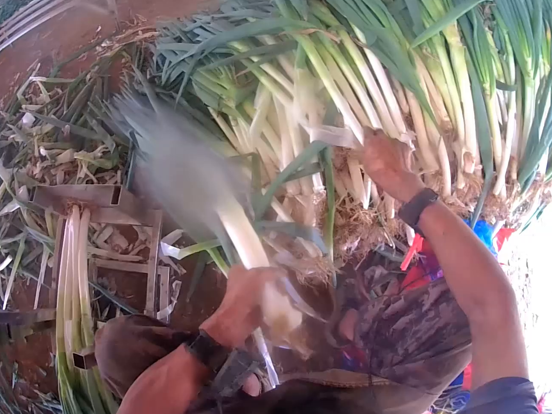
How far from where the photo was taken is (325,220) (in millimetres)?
573

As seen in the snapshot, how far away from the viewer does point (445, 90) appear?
0.499 meters

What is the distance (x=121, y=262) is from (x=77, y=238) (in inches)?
8.76

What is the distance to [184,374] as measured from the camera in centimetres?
26.4

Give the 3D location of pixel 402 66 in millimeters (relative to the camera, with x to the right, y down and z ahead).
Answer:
(289, -327, 490)

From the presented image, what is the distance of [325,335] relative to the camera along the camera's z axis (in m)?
0.698

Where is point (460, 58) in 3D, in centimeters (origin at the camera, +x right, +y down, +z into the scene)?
(43.5, -35.7, 43.3)

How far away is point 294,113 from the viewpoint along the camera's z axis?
1.840ft

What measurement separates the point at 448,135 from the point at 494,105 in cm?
16.7

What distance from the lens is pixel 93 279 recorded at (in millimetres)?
667

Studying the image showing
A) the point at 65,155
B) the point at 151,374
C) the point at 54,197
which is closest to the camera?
the point at 151,374

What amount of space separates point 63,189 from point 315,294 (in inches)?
31.22

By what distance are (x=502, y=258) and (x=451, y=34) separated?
3.215 feet

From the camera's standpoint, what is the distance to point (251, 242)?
0.437 m

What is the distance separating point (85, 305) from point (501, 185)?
3.649ft

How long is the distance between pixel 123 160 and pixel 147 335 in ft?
2.164

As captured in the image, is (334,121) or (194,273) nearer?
(334,121)

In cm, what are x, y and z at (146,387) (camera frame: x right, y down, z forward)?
(-16.3, 22.2, 23.8)

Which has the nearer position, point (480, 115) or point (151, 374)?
point (151, 374)

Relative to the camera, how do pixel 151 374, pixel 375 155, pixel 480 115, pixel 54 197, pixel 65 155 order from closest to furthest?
pixel 151 374
pixel 375 155
pixel 480 115
pixel 54 197
pixel 65 155

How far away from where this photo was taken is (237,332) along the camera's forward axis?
1.042 feet

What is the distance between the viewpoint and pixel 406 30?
484 millimetres

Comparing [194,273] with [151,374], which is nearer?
[151,374]
